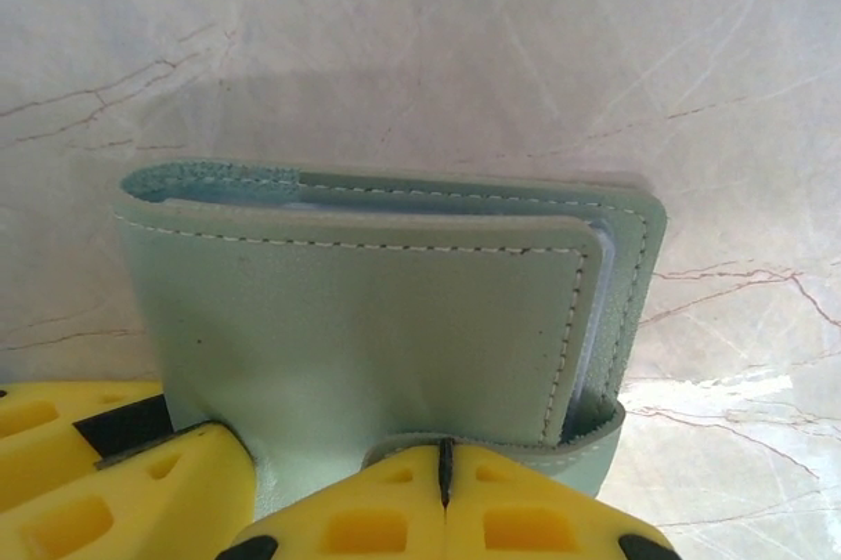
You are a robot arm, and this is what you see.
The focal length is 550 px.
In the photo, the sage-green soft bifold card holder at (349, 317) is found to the left of the gripper.
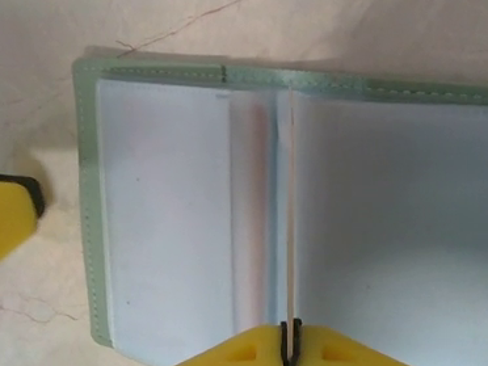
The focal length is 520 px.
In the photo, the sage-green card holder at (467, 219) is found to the right of the gripper.
